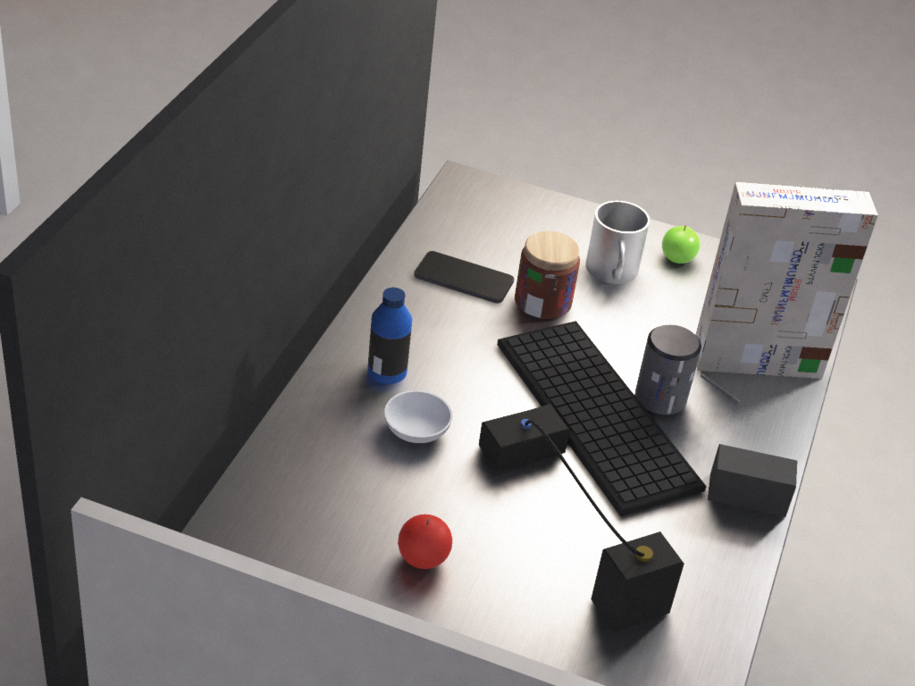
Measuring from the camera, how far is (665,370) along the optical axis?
202.2cm

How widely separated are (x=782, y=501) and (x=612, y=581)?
1.023 ft

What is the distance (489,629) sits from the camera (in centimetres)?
176.4

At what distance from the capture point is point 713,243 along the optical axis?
7.889 ft

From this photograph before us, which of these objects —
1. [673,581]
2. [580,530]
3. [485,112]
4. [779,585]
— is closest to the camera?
[673,581]

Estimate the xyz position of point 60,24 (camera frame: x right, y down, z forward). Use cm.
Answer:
(-105.5, -84.6, 397.0)

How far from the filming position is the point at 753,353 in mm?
2138

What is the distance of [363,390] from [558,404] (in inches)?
10.61

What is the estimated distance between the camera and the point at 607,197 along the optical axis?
3.598 m

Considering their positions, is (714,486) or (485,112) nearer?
(714,486)

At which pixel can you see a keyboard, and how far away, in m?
(601, 418), 2.037 m

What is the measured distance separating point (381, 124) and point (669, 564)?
34.44 inches

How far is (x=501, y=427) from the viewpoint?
1.962 metres

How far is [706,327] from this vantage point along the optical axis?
212.1 cm

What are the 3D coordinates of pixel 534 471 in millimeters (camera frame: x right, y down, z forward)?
(102, 169, 1972)

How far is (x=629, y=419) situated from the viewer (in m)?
2.042

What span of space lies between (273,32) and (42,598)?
27.64 inches

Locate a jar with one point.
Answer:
(547, 274)

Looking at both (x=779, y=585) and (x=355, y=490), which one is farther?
(x=779, y=585)
